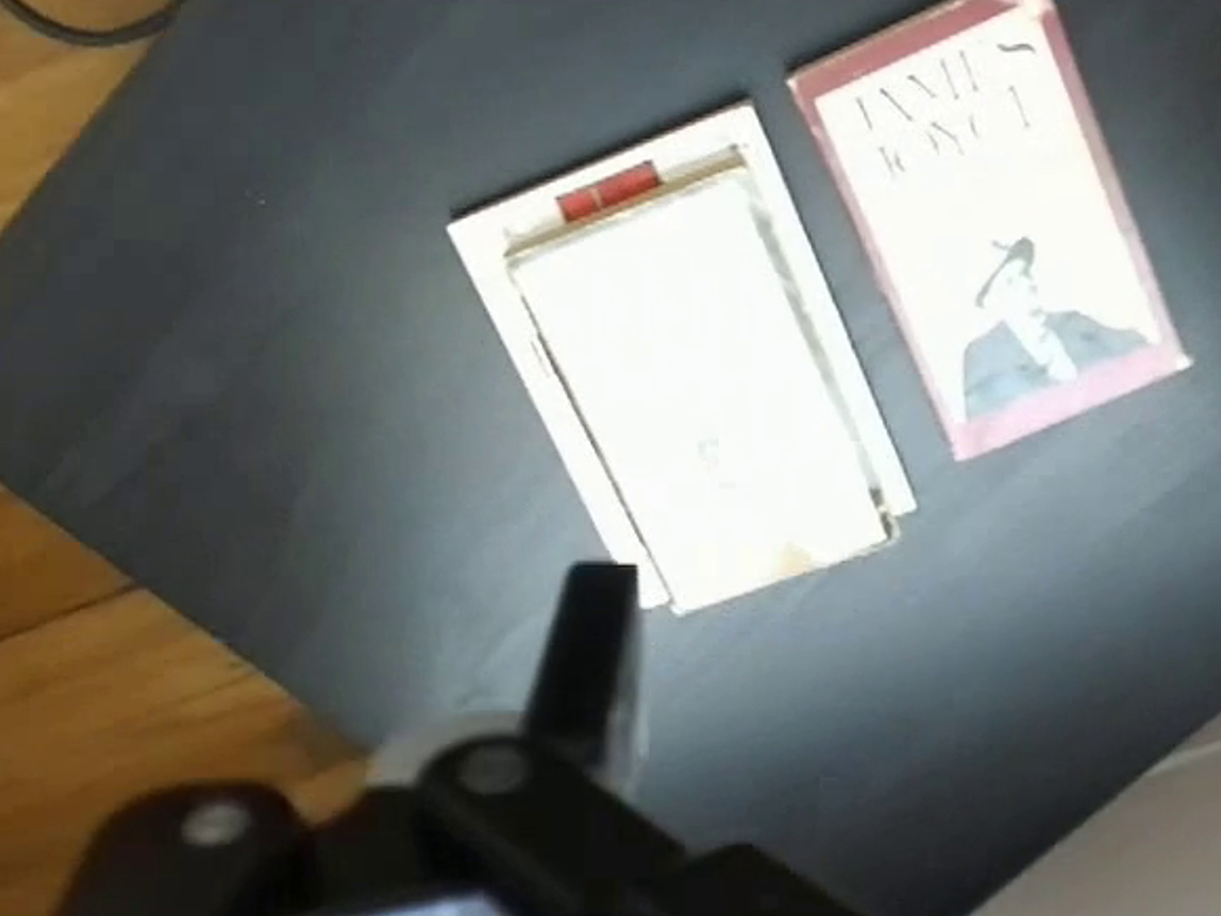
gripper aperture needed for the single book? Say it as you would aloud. one hundred six millimetres
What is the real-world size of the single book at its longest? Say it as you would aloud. one hundred eighty-four millimetres
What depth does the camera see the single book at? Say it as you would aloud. six hundred thirty-nine millimetres
